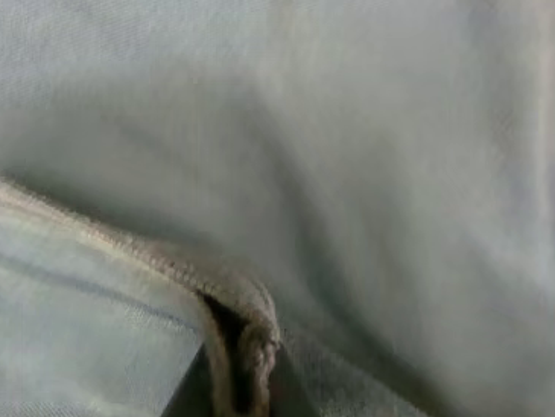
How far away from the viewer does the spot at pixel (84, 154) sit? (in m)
Roughly 0.169 m from the viewpoint.
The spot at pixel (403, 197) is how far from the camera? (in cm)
About 19.7 cm.
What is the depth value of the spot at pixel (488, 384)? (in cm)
I'd estimate 20.6 cm.
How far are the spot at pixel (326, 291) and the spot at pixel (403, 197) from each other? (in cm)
Roughly 4.8 cm in a straight line.
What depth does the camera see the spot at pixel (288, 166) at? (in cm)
18.7 cm.
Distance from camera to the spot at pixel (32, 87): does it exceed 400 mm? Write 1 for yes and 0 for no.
0
